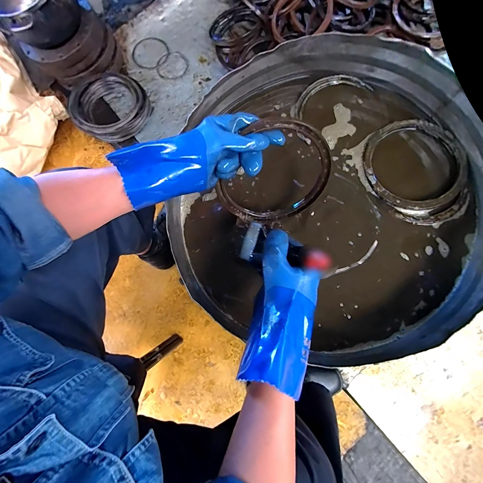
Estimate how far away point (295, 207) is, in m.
0.40
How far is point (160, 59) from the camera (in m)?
0.89
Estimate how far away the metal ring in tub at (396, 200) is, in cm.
49.1
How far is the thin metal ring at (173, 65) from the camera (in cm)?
88.5
